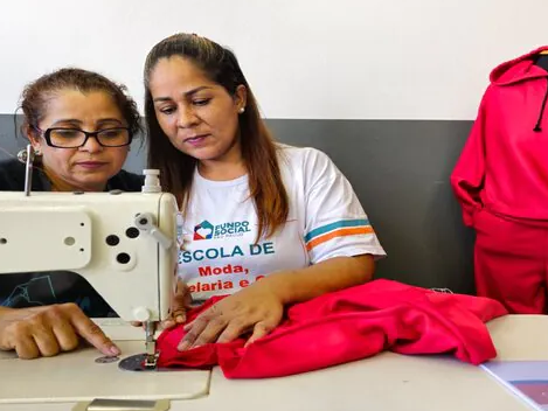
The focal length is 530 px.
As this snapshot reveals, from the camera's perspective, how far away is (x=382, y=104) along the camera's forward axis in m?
1.60

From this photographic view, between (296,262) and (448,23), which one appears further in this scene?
(448,23)

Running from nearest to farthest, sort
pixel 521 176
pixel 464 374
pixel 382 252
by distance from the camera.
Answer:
1. pixel 464 374
2. pixel 382 252
3. pixel 521 176

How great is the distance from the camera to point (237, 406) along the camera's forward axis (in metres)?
0.58

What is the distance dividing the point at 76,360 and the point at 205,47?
2.39 ft

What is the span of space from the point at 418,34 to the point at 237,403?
4.34ft

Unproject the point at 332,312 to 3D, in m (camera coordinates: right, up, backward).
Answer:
(0.09, -0.17, -0.82)

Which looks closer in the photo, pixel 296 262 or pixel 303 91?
pixel 296 262

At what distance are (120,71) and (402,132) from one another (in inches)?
33.6

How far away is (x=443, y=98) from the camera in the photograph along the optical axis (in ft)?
5.28

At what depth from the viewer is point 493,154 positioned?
1.45 meters

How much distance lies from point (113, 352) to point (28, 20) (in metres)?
1.13

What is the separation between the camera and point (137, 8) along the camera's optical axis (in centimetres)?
152

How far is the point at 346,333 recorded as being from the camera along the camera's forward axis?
28.4 inches

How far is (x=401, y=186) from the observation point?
5.31 ft

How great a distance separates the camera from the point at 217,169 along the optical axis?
4.20ft

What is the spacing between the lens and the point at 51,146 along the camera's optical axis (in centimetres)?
104

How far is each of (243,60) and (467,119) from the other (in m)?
0.71

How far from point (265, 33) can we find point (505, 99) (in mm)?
703

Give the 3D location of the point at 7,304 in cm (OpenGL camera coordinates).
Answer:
(-54, -20, -108)

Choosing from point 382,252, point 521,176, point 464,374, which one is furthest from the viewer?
point 521,176

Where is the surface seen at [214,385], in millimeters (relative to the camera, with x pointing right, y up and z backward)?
(-73, -221, -648)

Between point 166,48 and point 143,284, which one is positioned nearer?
point 143,284
